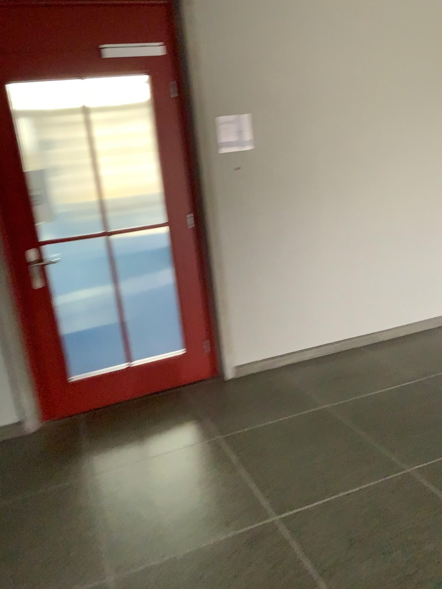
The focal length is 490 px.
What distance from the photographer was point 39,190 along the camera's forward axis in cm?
279

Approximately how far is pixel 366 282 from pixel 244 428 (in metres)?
1.55

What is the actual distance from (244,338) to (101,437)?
1144 millimetres

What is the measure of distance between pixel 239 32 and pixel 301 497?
2584 millimetres

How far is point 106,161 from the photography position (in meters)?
2.89

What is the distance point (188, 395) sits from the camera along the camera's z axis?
10.4 feet

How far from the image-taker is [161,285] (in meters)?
3.16

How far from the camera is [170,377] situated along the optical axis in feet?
10.8

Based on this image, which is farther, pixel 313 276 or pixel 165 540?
pixel 313 276

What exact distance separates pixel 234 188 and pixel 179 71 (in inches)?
30.2

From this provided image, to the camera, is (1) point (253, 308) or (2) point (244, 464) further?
(1) point (253, 308)

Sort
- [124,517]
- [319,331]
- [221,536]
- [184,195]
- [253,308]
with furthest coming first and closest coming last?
[319,331] > [253,308] > [184,195] > [124,517] > [221,536]

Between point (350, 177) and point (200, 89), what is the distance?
1.20m

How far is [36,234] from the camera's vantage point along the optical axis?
2.82 meters

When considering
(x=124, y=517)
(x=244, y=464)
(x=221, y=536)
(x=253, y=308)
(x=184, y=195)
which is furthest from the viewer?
(x=253, y=308)

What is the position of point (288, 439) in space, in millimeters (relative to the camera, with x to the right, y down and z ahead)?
(357, 797, 2576)

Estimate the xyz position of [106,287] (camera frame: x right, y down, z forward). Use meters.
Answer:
(-0.71, 0.00, 3.03)

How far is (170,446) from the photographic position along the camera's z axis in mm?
2629

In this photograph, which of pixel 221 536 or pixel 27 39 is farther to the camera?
pixel 27 39

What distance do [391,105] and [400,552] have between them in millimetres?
2816

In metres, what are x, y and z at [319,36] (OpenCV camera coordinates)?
(0.63, -1.59, 3.10)

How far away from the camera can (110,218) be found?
2967 mm

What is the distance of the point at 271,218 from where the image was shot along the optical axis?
328cm
